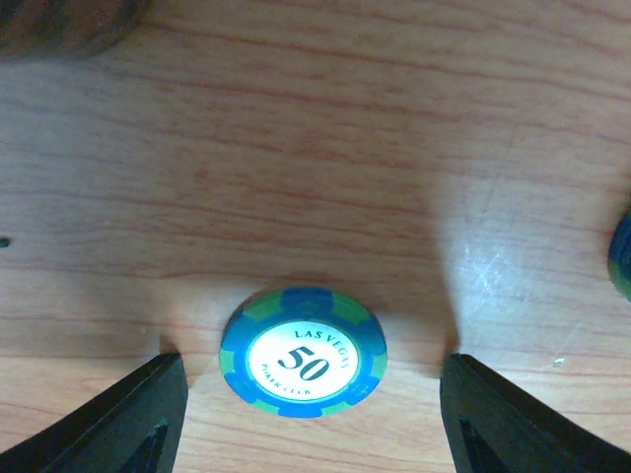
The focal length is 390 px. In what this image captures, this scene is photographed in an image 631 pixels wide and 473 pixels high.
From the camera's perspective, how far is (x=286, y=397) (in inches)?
3.71

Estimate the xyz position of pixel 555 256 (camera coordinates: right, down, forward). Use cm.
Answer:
(5.3, 0.4, 8.3)

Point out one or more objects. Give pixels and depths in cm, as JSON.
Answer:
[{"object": "round blue-and-green plastic poker chip", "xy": [304, 351], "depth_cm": 8.8}]

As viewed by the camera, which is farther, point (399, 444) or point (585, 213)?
point (399, 444)

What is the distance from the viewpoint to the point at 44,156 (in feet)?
0.23

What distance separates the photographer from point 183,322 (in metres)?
0.09

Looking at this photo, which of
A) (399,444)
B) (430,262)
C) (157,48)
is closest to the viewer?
(157,48)

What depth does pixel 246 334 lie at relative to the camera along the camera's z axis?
0.09 metres

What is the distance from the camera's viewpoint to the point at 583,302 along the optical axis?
89 mm

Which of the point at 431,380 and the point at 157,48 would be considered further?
the point at 431,380

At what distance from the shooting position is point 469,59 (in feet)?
0.21

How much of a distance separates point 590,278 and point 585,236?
0.01 meters

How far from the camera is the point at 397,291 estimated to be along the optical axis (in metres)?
0.09

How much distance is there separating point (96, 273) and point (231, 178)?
1.47 inches

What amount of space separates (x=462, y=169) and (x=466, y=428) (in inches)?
2.12

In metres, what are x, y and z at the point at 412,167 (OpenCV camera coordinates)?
(0.019, -0.013, 0.073)

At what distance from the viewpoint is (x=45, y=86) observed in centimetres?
6.4

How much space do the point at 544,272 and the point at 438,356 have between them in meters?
0.03
